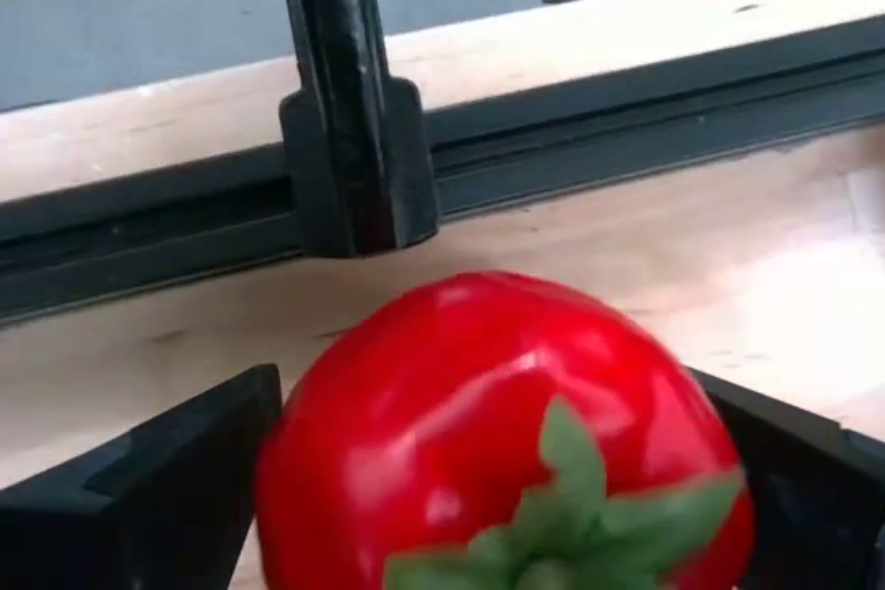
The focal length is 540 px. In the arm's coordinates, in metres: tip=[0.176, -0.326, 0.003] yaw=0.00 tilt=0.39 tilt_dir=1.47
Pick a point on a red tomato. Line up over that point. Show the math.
Red tomato: at (498, 442)
Where the gripper would land: (476, 387)
Offset right in the image ≈ -0.003 m
Offset up in the image ≈ -0.001 m
Image right, in the arm's axes = (cos(yaw), sin(yaw)) = (cos(0.00), sin(0.00)) = (1.000, 0.000)
Image up, in the arm's axes = (-sin(yaw), cos(yaw)) = (0.000, 1.000)
Move = offset right × image right + offset up × image up = -0.003 × (1.000, 0.000) + (-0.001) × (0.000, 1.000) = (-0.003, -0.001) m
Goal = tip + move = (0.176, -0.326) + (-0.003, -0.001) = (0.173, -0.327) m
Length of the move = √((-0.003)² + (-0.001)²) = 0.003 m
Already lined up (within 0.02 m)? 0.003 < 0.02, so yes
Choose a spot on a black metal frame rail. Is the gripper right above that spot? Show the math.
Black metal frame rail: at (547, 149)
Where the gripper would land: (476, 387)
Offset right in the image ≈ 0.014 m
Offset up in the image ≈ 0.048 m
Image right, in the arm's axes = (cos(yaw), sin(yaw)) = (cos(0.00), sin(0.00)) = (1.000, 0.000)
Image up, in the arm's axes = (-sin(yaw), cos(yaw)) = (0.000, 1.000)
Move = offset right × image right + offset up × image up = 0.014 × (1.000, 0.000) + 0.048 × (0.000, 1.000) = (0.014, 0.048) m
Goal = tip + move = (0.176, -0.326) + (0.014, 0.048) = (0.190, -0.278) m
Length of the move = √(0.014² + 0.048²) = 0.050 m
Lined up (within 0.02 m)? 0.050 ≥ 0.02, so no
